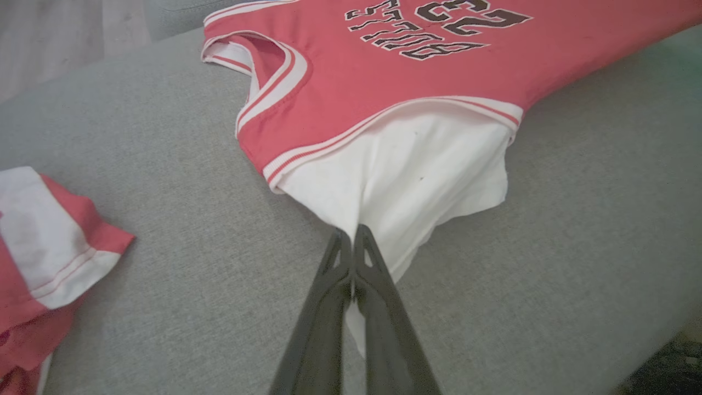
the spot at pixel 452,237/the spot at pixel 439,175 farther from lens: the spot at pixel 452,237
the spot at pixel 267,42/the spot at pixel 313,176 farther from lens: the spot at pixel 267,42
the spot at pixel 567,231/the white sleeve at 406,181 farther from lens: the spot at pixel 567,231
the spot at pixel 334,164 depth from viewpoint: 131 mm
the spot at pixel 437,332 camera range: 150 mm
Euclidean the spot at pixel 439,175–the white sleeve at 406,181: 17 mm
